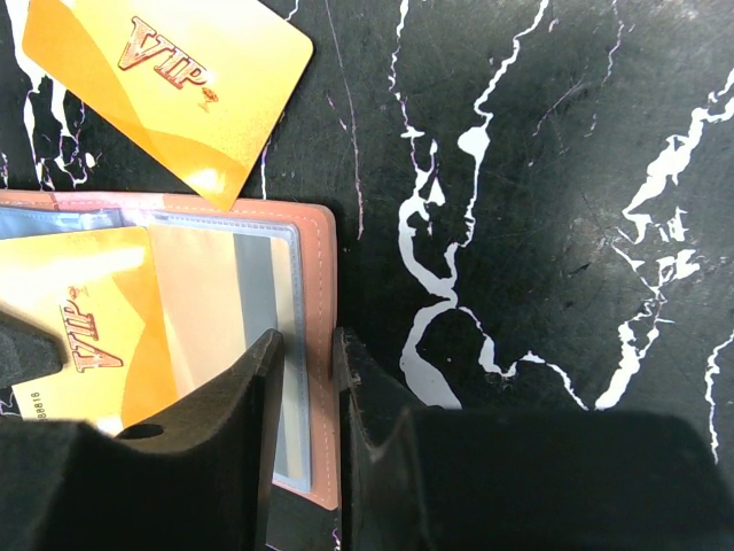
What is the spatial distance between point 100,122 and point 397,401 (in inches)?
5.11

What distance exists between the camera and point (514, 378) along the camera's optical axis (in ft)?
0.458

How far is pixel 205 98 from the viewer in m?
0.134

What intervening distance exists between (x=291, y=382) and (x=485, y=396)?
0.191 feet

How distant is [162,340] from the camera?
171 millimetres

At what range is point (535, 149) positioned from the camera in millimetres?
116

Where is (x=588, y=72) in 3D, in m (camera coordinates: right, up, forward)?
(0.046, 0.043, 0.108)

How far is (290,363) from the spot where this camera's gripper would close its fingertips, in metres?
0.010

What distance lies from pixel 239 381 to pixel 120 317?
0.293 feet

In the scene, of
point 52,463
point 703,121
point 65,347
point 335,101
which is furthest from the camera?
point 65,347

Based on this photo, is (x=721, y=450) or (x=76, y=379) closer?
(x=721, y=450)

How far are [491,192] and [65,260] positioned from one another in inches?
5.23

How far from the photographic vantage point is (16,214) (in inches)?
6.50

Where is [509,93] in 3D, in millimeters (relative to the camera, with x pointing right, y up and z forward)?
(32, 41, 114)

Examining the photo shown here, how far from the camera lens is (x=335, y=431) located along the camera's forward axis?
0.157m

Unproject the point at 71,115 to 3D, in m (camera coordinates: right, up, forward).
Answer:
(-0.095, 0.052, 0.153)

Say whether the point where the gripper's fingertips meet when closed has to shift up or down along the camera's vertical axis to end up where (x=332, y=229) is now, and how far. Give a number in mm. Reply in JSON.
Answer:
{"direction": "up", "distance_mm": 32}

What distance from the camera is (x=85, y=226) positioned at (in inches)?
6.22

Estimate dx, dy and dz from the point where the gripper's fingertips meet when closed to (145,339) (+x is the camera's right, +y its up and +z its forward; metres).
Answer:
(-0.060, -0.003, 0.021)

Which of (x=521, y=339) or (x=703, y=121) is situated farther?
(x=521, y=339)

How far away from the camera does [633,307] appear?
0.403ft

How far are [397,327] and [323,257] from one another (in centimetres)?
3.0

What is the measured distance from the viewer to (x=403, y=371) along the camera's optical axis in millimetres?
150

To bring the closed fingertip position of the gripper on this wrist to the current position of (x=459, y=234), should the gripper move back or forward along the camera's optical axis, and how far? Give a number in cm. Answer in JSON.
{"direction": "back", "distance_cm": 1.9}

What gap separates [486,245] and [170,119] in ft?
0.313

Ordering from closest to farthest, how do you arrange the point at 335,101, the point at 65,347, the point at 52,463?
the point at 52,463 → the point at 335,101 → the point at 65,347

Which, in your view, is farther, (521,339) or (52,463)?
(521,339)
